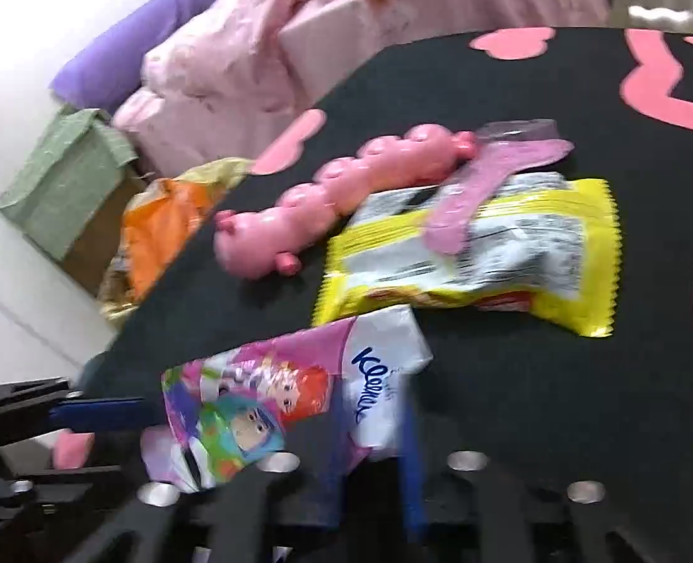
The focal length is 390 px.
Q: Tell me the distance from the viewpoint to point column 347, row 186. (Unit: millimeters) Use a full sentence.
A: Relative to the camera, point column 347, row 186 sits at a depth of 191 mm.
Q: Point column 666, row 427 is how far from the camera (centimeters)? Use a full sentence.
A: The estimated depth of point column 666, row 427 from the camera is 8.0 cm.
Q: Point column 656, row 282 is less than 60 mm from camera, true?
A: no
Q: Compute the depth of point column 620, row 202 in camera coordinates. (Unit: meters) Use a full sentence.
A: Point column 620, row 202 sits 0.134 m from the camera.
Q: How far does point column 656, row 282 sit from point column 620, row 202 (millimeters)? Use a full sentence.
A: The distance separating point column 620, row 202 and point column 656, row 282 is roughly 44 mm.
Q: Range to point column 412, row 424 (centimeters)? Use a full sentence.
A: Point column 412, row 424 appears at a camera distance of 9.4 cm.
